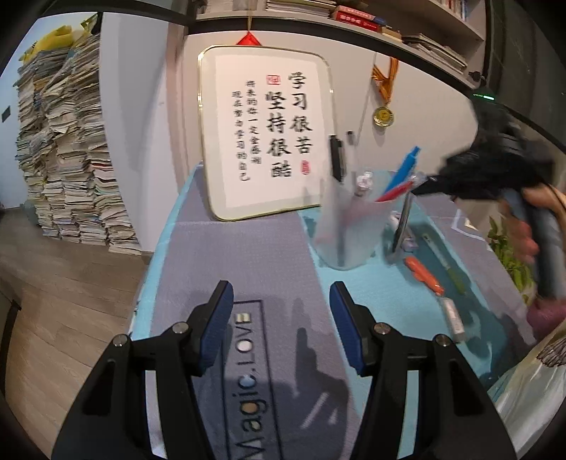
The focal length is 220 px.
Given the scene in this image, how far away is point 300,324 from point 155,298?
143 mm

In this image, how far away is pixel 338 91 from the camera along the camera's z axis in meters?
0.498

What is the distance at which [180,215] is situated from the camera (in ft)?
0.893

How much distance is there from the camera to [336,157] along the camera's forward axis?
0.202 meters

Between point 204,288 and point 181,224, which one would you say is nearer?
point 204,288

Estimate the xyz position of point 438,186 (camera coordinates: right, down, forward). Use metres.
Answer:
(0.174, -0.050, 0.196)

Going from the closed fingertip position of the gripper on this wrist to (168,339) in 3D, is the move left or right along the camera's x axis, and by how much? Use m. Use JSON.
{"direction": "left", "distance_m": 0.043}

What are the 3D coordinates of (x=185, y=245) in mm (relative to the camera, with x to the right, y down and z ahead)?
(-116, 17, 235)

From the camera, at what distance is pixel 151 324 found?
0.158 m

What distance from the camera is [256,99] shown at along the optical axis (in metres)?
0.242

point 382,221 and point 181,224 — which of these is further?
point 181,224

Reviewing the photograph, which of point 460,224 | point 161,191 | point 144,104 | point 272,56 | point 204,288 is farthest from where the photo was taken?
point 161,191

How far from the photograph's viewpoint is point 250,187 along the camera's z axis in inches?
10.72

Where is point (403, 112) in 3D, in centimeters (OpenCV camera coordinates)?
(37.4, -37.3, 53.4)

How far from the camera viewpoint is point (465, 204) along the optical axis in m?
0.744

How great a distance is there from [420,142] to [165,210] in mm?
907

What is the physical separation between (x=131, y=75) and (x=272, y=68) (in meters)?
0.433

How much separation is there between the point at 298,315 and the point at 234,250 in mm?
102

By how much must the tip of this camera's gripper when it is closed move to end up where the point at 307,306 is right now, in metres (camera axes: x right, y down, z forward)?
(0.022, 0.037, 0.067)

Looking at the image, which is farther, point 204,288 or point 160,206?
point 160,206

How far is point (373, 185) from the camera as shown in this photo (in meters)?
0.207

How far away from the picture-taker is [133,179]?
55.3 cm

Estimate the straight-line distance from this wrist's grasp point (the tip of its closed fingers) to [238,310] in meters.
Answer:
0.079

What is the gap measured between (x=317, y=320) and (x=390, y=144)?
0.644 metres

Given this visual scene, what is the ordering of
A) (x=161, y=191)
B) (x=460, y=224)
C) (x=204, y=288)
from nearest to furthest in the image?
(x=204, y=288)
(x=460, y=224)
(x=161, y=191)

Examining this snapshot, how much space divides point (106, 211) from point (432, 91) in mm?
1329

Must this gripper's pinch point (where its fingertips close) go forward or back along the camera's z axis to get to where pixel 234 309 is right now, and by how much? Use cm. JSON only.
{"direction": "forward", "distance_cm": 5.6}
